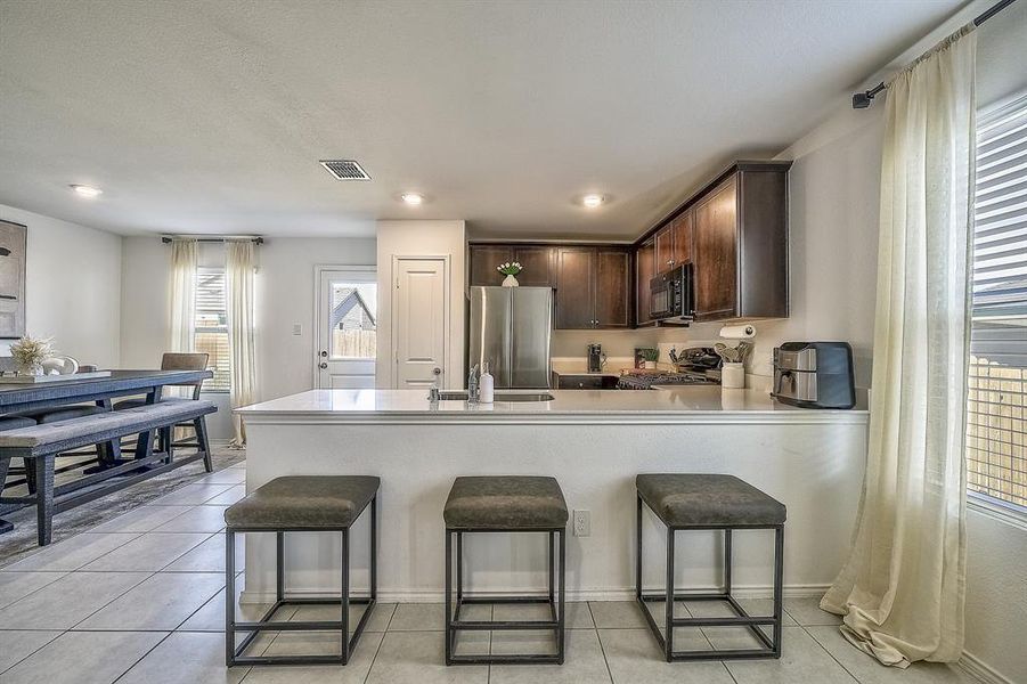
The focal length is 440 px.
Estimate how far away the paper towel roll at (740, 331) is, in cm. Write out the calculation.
Edge pixels: (719, 333), (756, 330)
Real size ≈ 25.6 cm
Size in the image = sqrt((756 - 719)^2 + (333 - 330)^2) = 37 px
Depth = focal length * real size / size in the image = 440 * 25.6 / 37 = 304.4 cm
